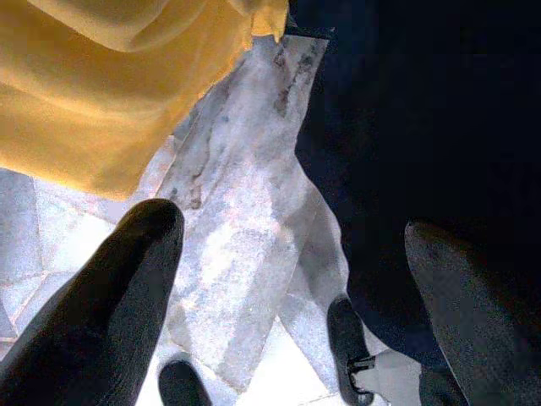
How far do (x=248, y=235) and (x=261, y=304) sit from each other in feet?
0.430

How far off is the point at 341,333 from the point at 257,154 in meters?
0.375

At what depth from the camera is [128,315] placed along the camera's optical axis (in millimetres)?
65

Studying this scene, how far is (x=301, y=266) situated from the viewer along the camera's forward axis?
66.0 centimetres

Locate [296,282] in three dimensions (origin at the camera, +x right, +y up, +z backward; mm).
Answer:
(43, -151, -653)

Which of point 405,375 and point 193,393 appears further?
point 193,393

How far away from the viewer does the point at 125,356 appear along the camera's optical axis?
0.065 metres

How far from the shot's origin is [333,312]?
2.106 ft

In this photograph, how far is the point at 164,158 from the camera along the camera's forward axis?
66.4 centimetres

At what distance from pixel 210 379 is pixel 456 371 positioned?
0.608 meters

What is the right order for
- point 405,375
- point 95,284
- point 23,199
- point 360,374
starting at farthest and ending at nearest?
point 23,199, point 360,374, point 405,375, point 95,284

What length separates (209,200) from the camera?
26.02 inches

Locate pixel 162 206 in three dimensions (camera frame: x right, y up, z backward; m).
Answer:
(-0.029, -0.001, -0.090)

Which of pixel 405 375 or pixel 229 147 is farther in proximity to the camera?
pixel 229 147

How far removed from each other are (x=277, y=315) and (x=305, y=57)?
540 millimetres

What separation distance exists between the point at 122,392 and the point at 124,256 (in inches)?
1.04

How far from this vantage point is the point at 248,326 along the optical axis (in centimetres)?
62.5

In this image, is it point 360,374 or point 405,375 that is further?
point 360,374

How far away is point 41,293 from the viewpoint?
590 mm

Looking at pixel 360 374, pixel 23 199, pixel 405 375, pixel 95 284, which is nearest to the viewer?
pixel 95 284

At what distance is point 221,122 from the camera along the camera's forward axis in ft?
2.273

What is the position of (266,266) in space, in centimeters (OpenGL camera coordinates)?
(-1.3, -12.0, -65.2)

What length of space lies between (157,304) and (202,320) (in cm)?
57.7
